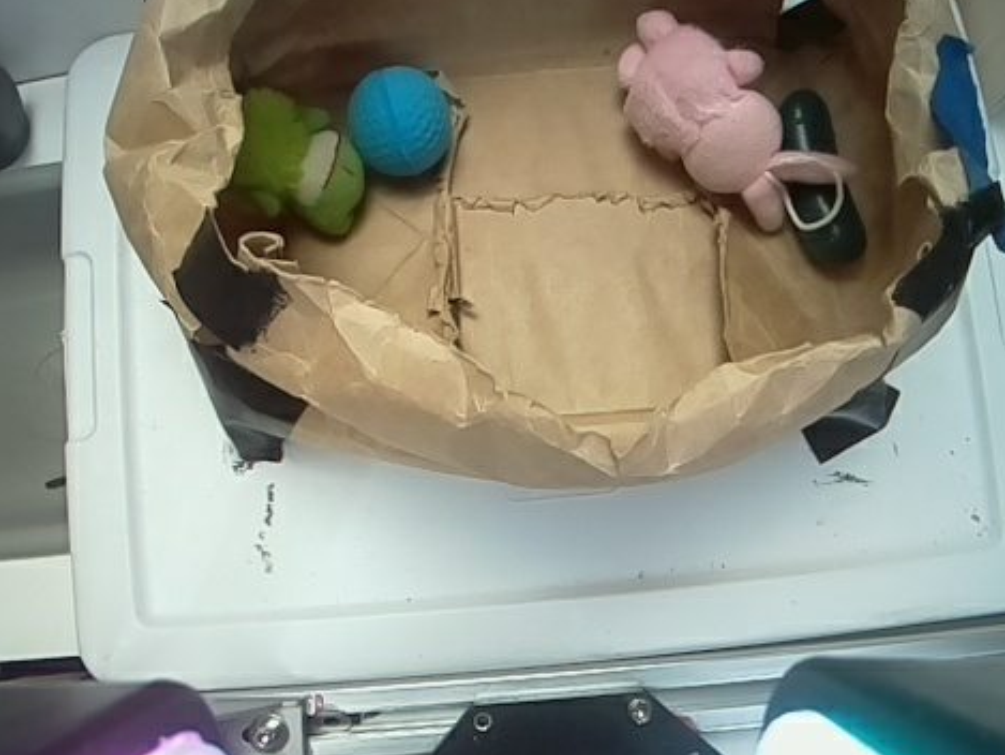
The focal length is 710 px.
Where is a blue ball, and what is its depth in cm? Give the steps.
Position in the image: (399, 121)
Opposite edges: (399, 67), (399, 176)
Size in the image = 176 − 67 = 109 px
Physical size ≈ 4.0 cm
Distance from the camera = focal length × physical size ÷ size in the image = 710 × 4.0 ÷ 109 = 26.1 cm
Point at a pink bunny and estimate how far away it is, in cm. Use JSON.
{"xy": [701, 106], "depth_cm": 25.5}
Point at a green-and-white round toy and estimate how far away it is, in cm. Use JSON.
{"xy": [305, 166], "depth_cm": 27.1}
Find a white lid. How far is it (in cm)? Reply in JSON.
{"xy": [573, 573], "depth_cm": 28.6}
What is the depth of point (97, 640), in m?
0.291
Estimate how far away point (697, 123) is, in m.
0.258
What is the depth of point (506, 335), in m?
0.290
